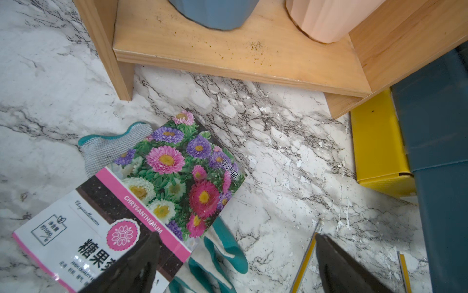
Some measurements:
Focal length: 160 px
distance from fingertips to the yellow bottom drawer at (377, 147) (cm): 29.0
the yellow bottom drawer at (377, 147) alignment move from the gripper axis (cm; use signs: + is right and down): [22.9, 2.8]
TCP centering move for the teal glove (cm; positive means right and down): [-0.8, 7.5]
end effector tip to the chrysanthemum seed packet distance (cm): 10.8
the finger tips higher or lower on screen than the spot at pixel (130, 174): lower
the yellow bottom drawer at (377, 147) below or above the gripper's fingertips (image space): above
